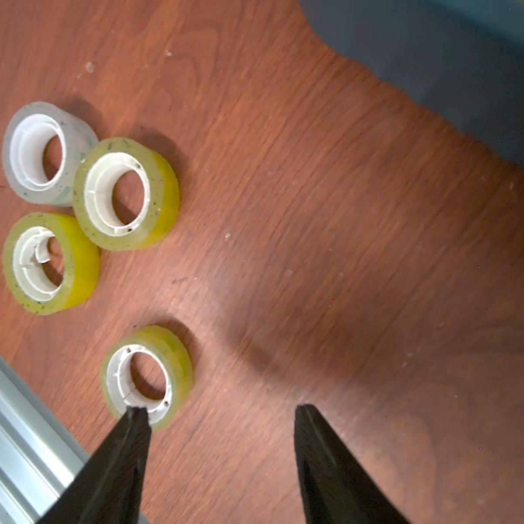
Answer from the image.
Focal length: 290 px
If I want the fingers aimed exactly at the yellowish tape roll at (x=119, y=155), how do I shift them without going forward in inches? Return JSON. Count right and down as positive.
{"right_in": -2.0, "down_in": -2.7}
Say the depth of the yellowish tape roll at (x=119, y=155). [inches] Return JSON.
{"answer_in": 5.2}
